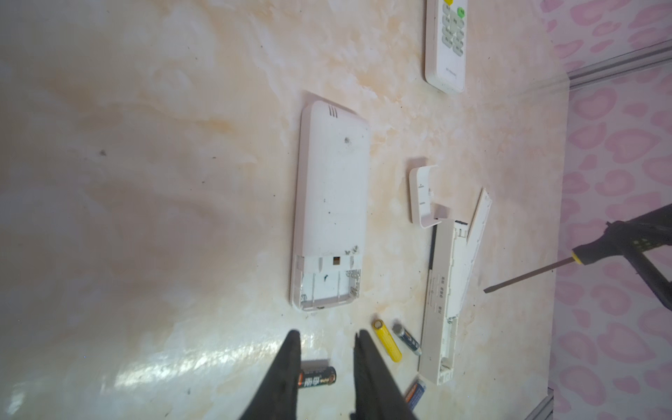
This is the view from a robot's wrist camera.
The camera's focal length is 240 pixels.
**Question:** Ignoring left-right and up-down, how far ahead of the fingers along the gripper's pointing direction is the wide white remote? Answer in a sentence.
**Answer:** The approach-axis offset between the TCP and the wide white remote is 75 mm.

**Question:** Ignoring left-right and up-down, how far ahead of the fingers along the gripper's pointing direction is the black battery? Answer in a sentence.
**Answer:** The approach-axis offset between the TCP and the black battery is 34 mm.

**Question:** What left/right and up/down correction puts the wide white remote dead ahead of the jaws? Answer in a sentence.
**Answer:** The sideways and vertical offset from the gripper's axis to the wide white remote is 4 mm right and 24 mm up.

